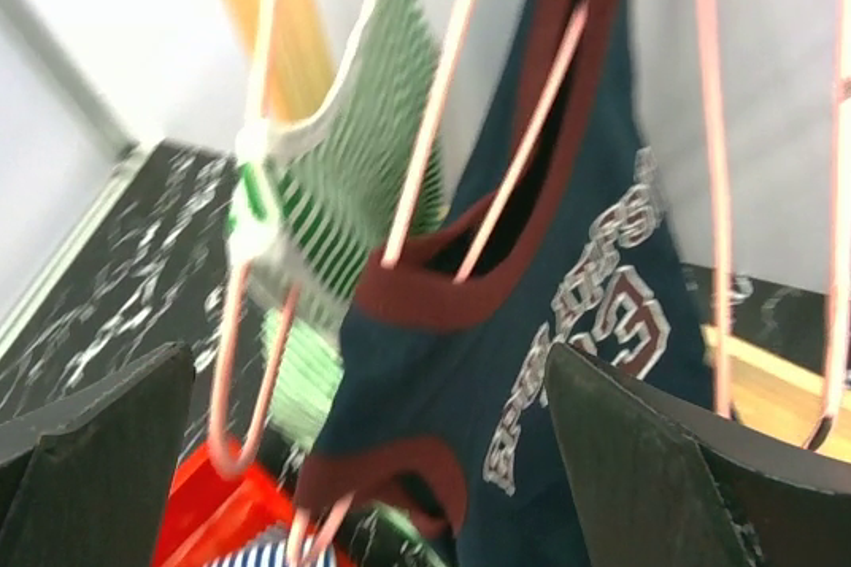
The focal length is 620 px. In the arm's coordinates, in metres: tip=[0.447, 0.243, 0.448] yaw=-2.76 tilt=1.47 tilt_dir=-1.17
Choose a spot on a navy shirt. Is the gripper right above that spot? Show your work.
Navy shirt: pixel (440, 397)
Going straight down, the gripper lands at: (458, 548)
Offset right in the picture: about 0.009 m (as if seen from straight overhead; perspective puts the point's pixel left of the landing spot)
Offset up in the picture: about 0.028 m
Picture right, in the arm's axes = (cos(yaw), sin(yaw)) = (cos(-2.76), sin(-2.76)) = (-0.928, -0.372)
Picture up, in the arm's axes = (-sin(yaw), cos(yaw)) = (0.372, -0.928)
Move = offset right * picture right + offset up * picture up = 0.009 * (-0.928, -0.372) + 0.028 * (0.372, -0.928) = (0.002, -0.029) m
Target = tip + move = (0.447, 0.243) + (0.002, -0.029) = (0.449, 0.214) m
Distance to move = sqrt(0.002^2 + (-0.029)^2) = 0.029 m
Lined up (within 0.02 m)? 0.029 >= 0.02, so no
